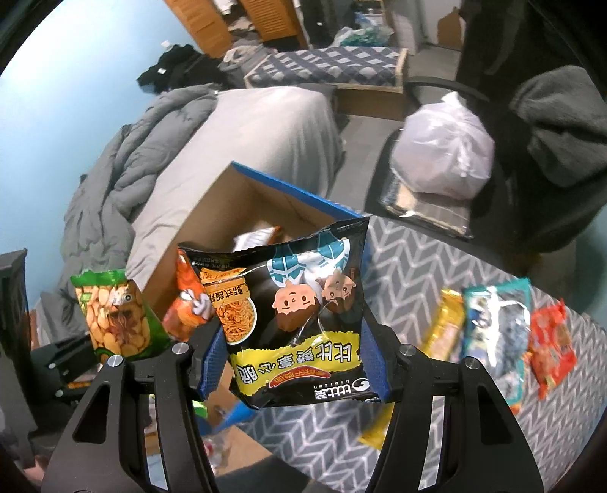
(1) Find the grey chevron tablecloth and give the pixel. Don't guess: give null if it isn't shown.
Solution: (x=417, y=265)
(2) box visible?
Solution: yes
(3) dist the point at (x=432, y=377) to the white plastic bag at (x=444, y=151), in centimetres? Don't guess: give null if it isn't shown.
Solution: 50.7
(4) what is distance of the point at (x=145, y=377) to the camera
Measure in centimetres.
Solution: 6.3
